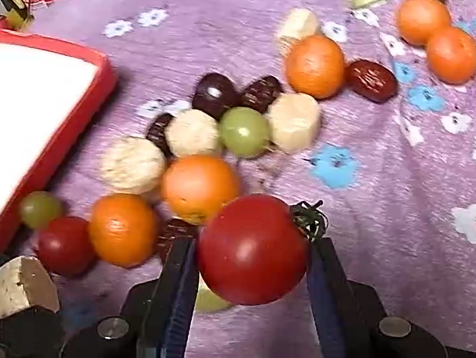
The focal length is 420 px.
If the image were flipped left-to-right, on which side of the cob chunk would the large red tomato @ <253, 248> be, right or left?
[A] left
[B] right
A

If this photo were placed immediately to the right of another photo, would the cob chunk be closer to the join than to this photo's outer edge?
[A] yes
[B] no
A

